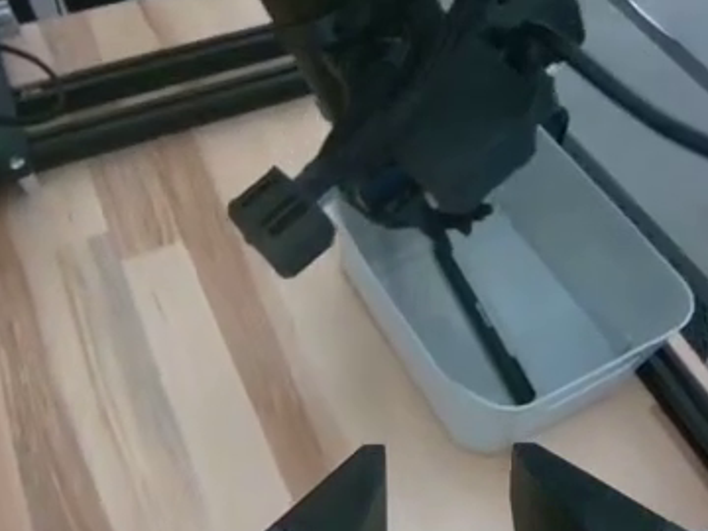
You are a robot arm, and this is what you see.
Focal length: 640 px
axial distance tip to the pale grey-white bin at (585,295) - 30.4 centimeters
the pale grey-white bin at (585,295) offset left or right - 11.5 centimeters to the right
